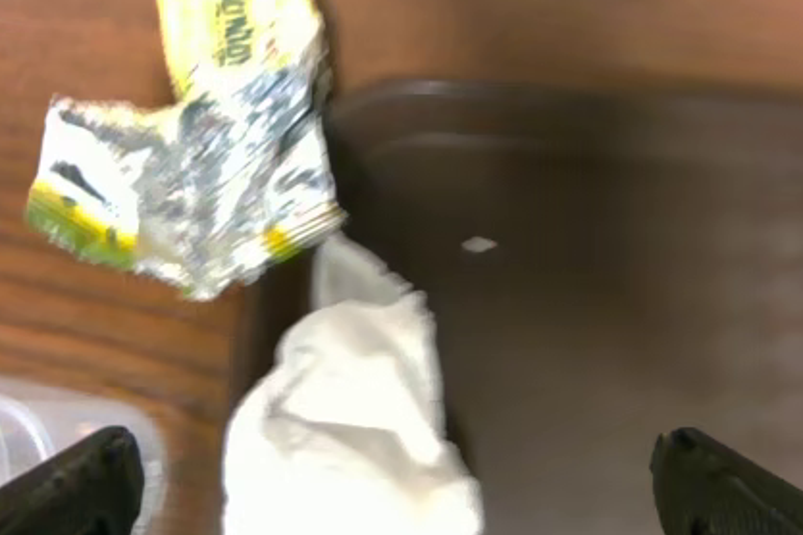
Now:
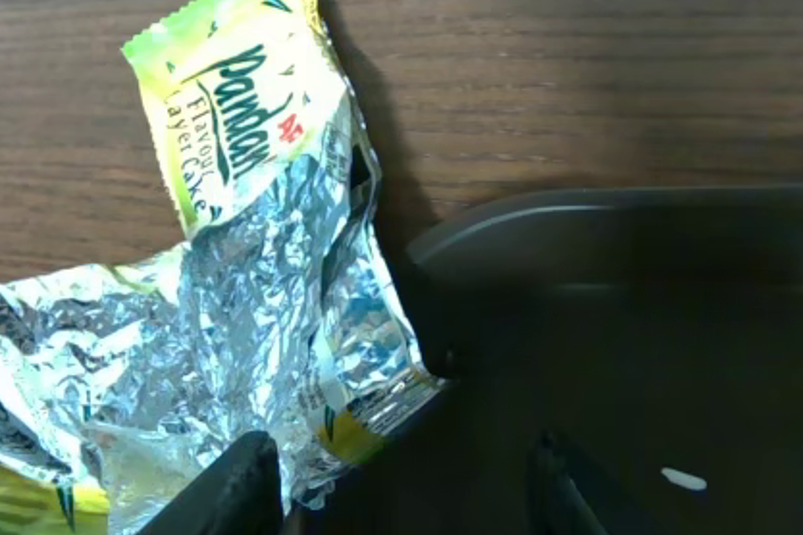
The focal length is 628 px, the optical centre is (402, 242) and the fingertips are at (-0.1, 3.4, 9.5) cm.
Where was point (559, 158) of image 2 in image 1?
[430, 60]
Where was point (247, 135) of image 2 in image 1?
[235, 45]
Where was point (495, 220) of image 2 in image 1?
[386, 94]
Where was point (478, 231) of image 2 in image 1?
[374, 101]
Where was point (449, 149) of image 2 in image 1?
[358, 49]
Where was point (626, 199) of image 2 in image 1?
[470, 84]
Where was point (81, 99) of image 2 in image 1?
out of view
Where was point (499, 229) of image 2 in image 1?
[388, 100]
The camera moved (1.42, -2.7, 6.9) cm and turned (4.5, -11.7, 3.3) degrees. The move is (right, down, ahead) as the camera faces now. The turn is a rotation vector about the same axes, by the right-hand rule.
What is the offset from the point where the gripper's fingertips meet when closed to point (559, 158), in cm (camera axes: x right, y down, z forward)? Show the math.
Match in image 1: (430, 60)
Lens distortion: small
Without the rotation = (430, 60) rotated by (-4.5, 11.7, -3.3) degrees = (550, 103)
Disparity in y = 103 − 158 = -55 px
Pixels from centre = 103 − 242 = -139 px
Depth = (focal length × move down − pixels from centre × move ahead) / disparity = (628 × (-2.7) − (-139) × 6.9) / (-55) = (-1695.6 − (-959.1)) / (-55) = -736.5 / (-55) = 13.4 cm
Right of the camera = (x − centre x) × depth / focal length = (559 − 402) × 13.4 / 628 = 3.4 cm
Down from the camera = (y − centre y) × depth / focal length = (158 − 242) × 13.4 / 628 = -1.8 cm
Offset = (right, down, depth) − fingertips = (3.4, -1.8, 13.4) − (-0.1, 3.4, 9.5) = (3.5, -5.2, 3.9) cm
Between the fingers? no
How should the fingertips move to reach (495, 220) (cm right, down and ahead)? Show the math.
Match in image 1: (386, 94)
Lens distortion: small
Without the rotation = (386, 94) rotated by (-4.5, 11.7, -3.3) degrees = (508, 141)
Disparity in y = 141 − 220 = -79 px
Pixels from centre = 141 − 242 = -101 px
Depth = (focal length × move down − pixels from centre × move ahead) / disparity = (628 × (-2.7) − (-101) × 6.9) / (-79) = (-1695.6 − (-696.9)) / (-79) = -998.7 / (-79) = 12.6 cm
Right of the camera = (x − centre x) × depth / focal length = (495 − 402) × 12.6 / 628 = 1.9 cm
Down from the camera = (y − centre y) × depth / focal length = (220 − 242) × 12.6 / 628 = -0.4 cm
Offset = (right, down, depth) − fingertips = (1.9, -0.4, 12.6) − (-0.1, 3.4, 9.5) = (2.0, -3.8, 3.1) cm
Between the fingers? no
